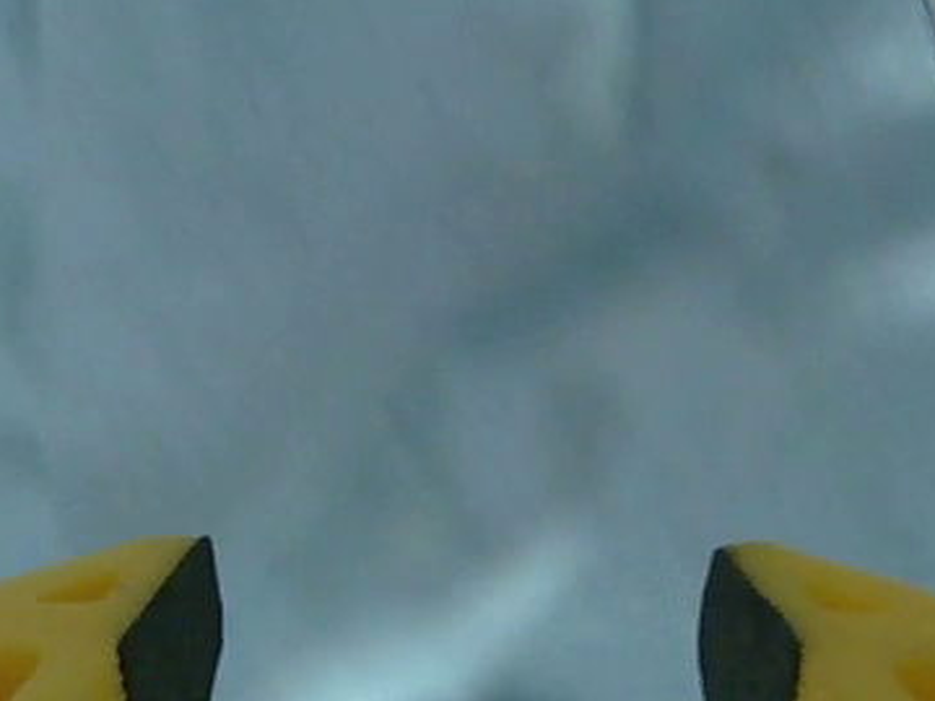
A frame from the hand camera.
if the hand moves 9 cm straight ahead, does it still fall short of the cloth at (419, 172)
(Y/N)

Y

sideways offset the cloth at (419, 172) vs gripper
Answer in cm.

It comes to 0.8 cm to the left.

